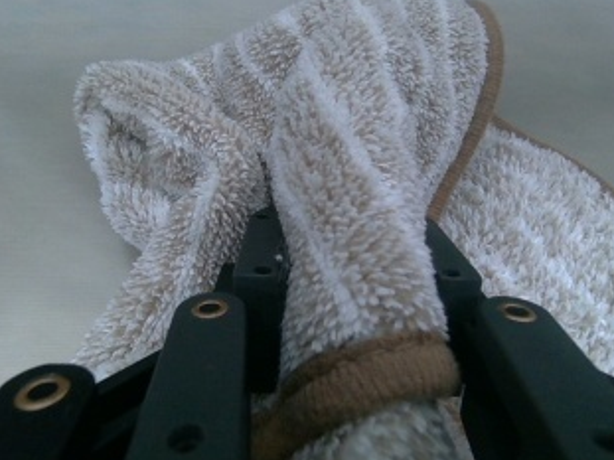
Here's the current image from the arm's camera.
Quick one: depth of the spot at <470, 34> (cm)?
The depth is 11.9 cm.
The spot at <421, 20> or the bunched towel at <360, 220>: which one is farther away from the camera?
The spot at <421, 20> lies farther out.
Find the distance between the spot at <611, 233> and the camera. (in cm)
I'd estimate 11.6 cm.
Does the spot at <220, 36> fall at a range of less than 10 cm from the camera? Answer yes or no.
No.
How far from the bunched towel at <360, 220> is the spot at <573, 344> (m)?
About 0.037 m, straight-line.
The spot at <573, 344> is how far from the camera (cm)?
Roughly 6.3 cm.
